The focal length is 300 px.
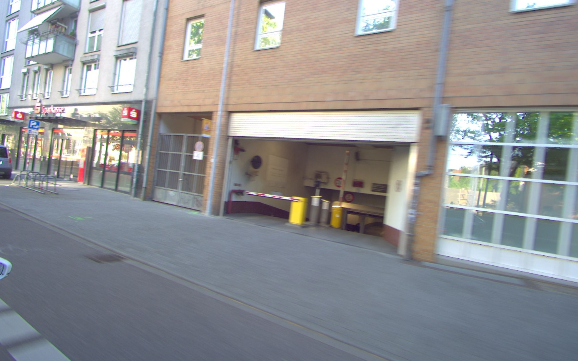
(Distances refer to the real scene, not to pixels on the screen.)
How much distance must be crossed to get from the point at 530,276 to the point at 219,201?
950cm

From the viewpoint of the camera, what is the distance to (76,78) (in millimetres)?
17140

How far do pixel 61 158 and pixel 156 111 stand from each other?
9.09 metres

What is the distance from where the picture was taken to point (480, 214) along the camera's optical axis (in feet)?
24.2

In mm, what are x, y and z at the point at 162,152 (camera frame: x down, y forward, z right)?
(-1592, 13777, -5949)

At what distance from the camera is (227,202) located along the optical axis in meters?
12.0

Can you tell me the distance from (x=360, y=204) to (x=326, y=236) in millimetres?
12267

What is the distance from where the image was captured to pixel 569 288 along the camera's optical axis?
6.29m

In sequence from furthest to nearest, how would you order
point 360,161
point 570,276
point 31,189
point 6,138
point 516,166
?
point 6,138 → point 360,161 → point 31,189 → point 516,166 → point 570,276

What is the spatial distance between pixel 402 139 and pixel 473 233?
292cm

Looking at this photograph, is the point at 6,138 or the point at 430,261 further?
the point at 6,138

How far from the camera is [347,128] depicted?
29.7 feet

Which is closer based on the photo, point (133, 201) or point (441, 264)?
point (441, 264)

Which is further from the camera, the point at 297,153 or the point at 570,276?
the point at 297,153

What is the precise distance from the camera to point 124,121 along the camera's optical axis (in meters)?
14.1

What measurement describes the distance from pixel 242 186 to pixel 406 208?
731 cm

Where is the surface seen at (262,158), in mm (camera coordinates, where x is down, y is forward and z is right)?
(-1399, 14268, -1308)

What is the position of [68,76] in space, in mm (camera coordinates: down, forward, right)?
(-6464, 17815, -13297)

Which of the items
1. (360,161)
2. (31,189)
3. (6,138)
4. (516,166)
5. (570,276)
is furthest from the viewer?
(6,138)

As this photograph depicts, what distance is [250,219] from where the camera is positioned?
37.4ft

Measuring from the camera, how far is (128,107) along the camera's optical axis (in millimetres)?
13689

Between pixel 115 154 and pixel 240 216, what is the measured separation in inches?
329

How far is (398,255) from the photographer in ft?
26.5
